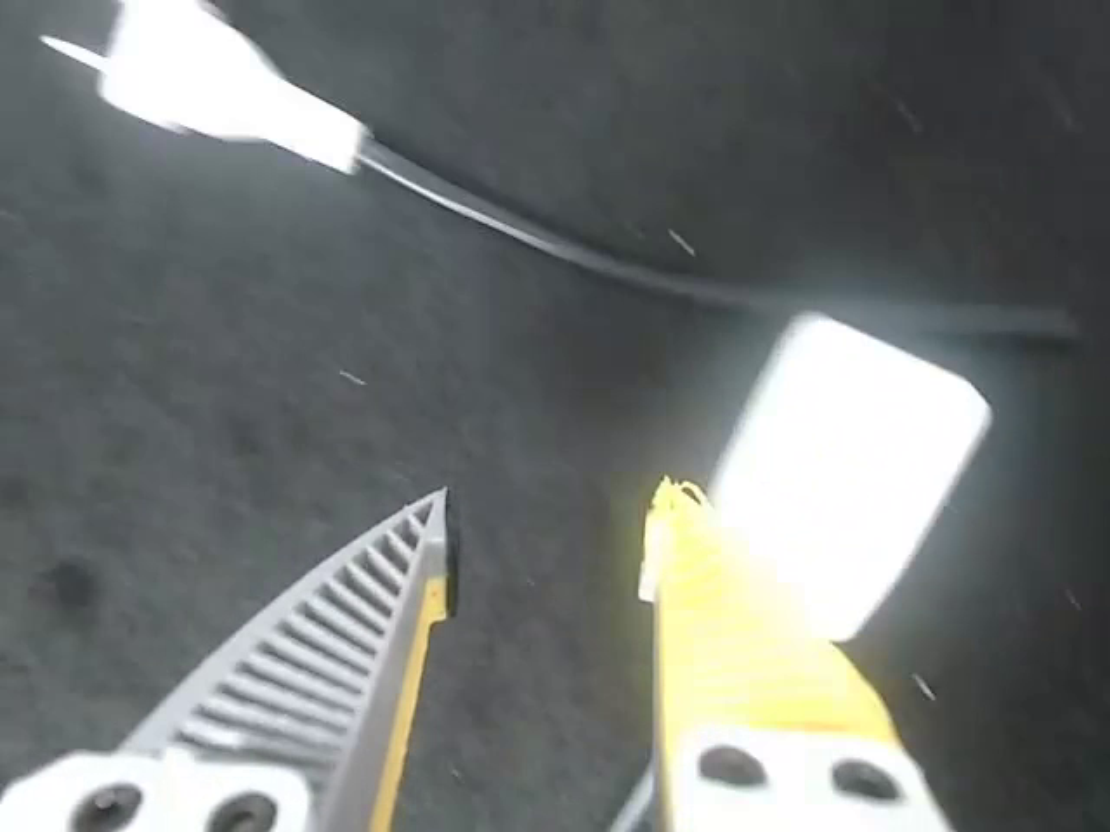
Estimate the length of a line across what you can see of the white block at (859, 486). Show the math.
Actual span ≈ 4.1 cm
Edges: (737, 417), (930, 527)
Span in the image = √((930 - 737)² + (527 - 417)²) = 222 px
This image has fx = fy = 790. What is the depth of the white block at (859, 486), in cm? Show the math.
Depth = focal length × actual span / span in the image = 790 × 4.1 / 222 = 14.6 cm
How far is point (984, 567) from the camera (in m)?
0.148
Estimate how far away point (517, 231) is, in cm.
14.8
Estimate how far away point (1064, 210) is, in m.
0.138
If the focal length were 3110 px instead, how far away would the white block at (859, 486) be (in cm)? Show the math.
Depth = focal length × actual span / span in the image = 3110 × 4.1 / 222 = 57.4 cm
